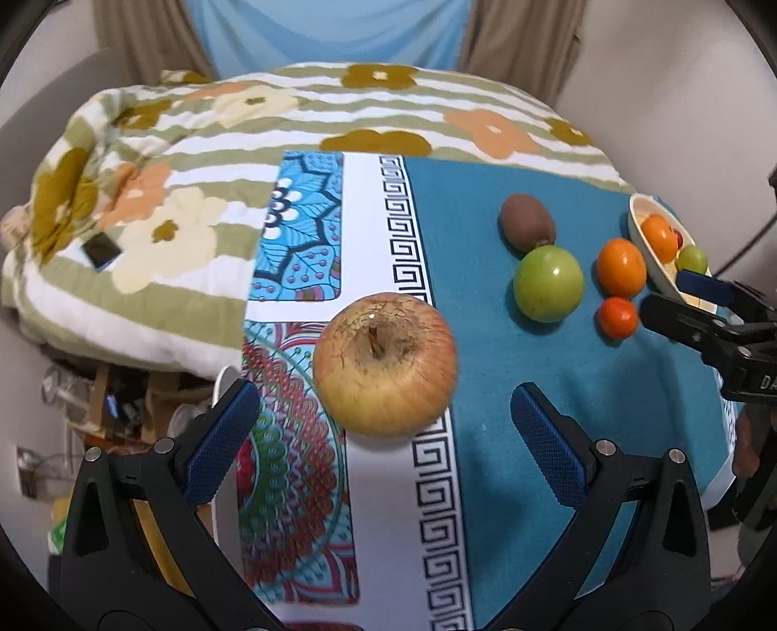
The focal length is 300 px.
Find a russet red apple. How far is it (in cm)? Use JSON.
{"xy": [384, 360], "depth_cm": 12.2}
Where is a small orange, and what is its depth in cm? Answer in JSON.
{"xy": [616, 316], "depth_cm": 18.9}
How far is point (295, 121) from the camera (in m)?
0.659
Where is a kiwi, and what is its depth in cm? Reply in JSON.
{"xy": [527, 224], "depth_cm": 22.0}
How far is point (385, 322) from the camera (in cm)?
13.2
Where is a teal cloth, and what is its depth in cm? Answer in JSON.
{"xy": [627, 390], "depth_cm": 18.3}
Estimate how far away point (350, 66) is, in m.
0.864
